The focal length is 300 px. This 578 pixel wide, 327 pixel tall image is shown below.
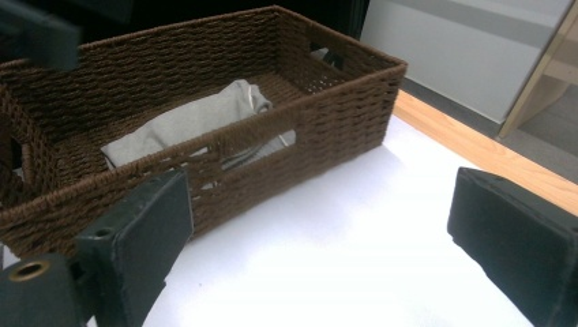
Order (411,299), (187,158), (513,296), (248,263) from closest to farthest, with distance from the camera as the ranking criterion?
(513,296)
(187,158)
(411,299)
(248,263)

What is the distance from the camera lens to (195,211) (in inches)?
10.89

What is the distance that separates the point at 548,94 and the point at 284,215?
1.707 metres

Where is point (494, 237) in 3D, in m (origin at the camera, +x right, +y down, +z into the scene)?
(0.054, 0.020, 0.077)

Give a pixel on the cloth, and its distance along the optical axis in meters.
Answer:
(183, 123), 0.394 meters

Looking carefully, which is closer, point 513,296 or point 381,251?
point 513,296

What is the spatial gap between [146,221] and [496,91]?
1586 mm

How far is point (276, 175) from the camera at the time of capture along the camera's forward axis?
31.3 cm

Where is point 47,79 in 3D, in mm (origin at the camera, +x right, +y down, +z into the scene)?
(-299, -103, 364)

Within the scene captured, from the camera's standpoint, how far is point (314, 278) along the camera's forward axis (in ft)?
0.904

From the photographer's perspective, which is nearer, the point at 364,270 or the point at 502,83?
the point at 364,270

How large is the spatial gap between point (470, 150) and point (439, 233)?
0.186 metres

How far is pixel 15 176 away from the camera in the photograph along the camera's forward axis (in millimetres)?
243

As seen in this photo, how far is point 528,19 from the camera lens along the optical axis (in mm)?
1110

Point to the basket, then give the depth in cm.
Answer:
(326,130), 31.5 cm

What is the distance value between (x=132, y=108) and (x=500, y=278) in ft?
1.583

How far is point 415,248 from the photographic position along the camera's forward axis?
29.5cm

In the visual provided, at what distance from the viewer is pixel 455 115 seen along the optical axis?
1.496m

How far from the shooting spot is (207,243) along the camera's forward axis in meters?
0.304
